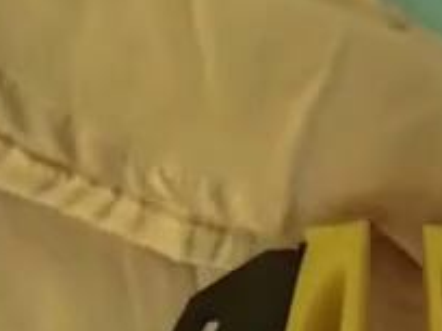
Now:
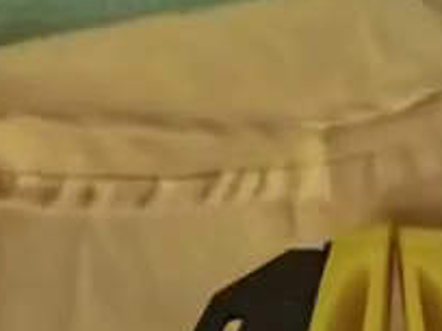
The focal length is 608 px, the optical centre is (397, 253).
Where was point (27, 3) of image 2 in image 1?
out of view
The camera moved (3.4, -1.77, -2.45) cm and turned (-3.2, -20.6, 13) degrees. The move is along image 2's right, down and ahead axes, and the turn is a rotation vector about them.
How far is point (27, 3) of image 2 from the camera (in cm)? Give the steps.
Same point in image 1: out of view, so can't triangulate
Estimated depth ≈ 17.9 cm
